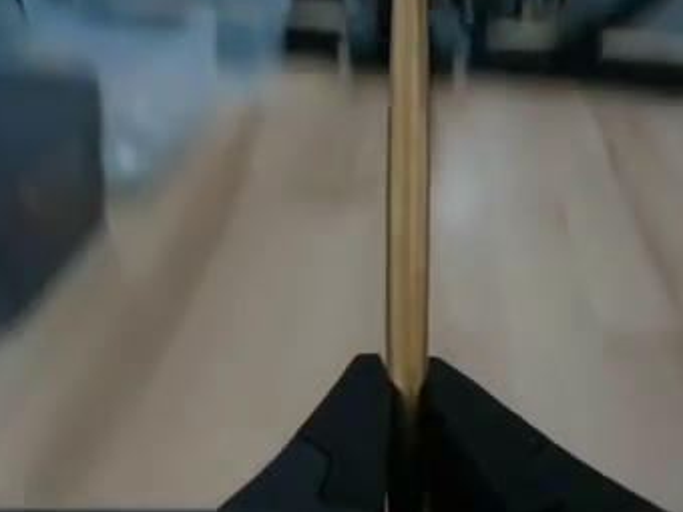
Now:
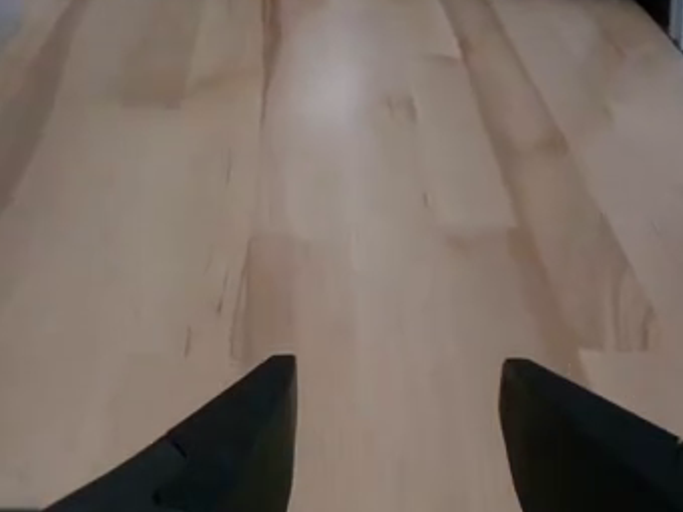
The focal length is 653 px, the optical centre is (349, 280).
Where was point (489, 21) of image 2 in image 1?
[639, 129]
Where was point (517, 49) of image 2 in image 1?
[667, 156]
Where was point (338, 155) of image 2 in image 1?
[493, 255]
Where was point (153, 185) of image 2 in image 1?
[321, 276]
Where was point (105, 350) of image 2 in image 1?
[278, 427]
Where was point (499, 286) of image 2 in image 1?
[663, 392]
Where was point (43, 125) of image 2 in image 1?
[224, 218]
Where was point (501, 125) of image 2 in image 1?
[655, 231]
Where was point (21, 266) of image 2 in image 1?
[205, 343]
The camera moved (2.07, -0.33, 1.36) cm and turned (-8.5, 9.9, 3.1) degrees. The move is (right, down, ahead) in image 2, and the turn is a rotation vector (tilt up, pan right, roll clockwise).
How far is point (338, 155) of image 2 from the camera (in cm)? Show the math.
In image 1: (493, 255)
Lens distortion: small
With the camera's turn undone = (493, 255) rotated by (8.5, -9.9, -3.1) degrees = (375, 153)
Parallax in x = 375 - 338 = 37 px
Pixels from centre = 375 - 349 = 26 px
Depth = (focal length * move right - pixels from centre * move ahead) / parallax = (653 * 2.07 - 26 * 1.36) / 37 = (1351.71 - 35.36) / 37 = 1316.35 / 37 = 35.6 cm
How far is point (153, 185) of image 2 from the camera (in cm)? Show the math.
In image 1: (321, 276)
Lens distortion: small
With the camera's turn undone = (321, 276) rotated by (8.5, -9.9, -3.1) degrees = (202, 182)
Parallax in x = 202 - 153 = 49 px
Pixels from centre = 202 - 349 = -147 px
Depth = (focal length * move right - pixels from centre * move ahead) / parallax = (653 * 2.07 - (-147) * 1.36) / 49 = (1351.71 - (-199.92)) / 49 = 1551.63 / 49 = 31.7 cm
